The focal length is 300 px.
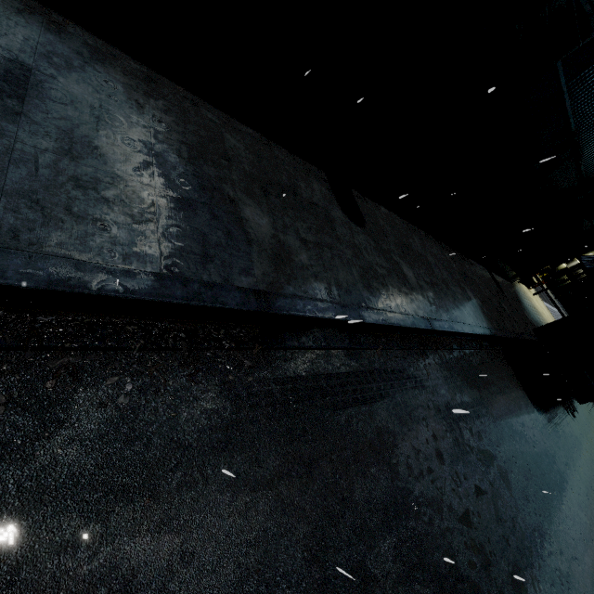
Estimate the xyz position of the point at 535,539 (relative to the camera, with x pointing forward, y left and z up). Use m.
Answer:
(5.91, -4.76, -4.83)

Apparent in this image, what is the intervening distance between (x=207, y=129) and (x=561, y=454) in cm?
1373

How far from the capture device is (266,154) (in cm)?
607

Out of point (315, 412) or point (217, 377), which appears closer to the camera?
point (217, 377)

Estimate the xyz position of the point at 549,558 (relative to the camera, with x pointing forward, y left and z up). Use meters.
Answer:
(5.90, -5.03, -5.19)

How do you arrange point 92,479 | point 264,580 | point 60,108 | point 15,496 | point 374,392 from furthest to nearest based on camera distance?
point 374,392 > point 60,108 > point 264,580 > point 92,479 > point 15,496

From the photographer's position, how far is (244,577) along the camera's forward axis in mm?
2482

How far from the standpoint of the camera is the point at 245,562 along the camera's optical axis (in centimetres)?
254

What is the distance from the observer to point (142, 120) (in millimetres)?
4113

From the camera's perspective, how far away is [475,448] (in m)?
6.16

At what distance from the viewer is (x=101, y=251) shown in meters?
2.80

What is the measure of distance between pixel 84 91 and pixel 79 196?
179 centimetres

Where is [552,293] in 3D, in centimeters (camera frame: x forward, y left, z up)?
(4834, -4162, 53)

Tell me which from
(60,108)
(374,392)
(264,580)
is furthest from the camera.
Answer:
(374,392)

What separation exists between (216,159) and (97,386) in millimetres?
3805

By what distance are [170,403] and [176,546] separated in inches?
42.6

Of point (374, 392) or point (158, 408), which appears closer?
point (158, 408)

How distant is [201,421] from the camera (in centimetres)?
288

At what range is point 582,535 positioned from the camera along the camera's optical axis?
7.50m

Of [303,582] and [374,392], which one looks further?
[374,392]

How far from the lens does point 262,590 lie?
8.26ft

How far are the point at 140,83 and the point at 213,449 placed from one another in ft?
17.1

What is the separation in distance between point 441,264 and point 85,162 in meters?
10.7
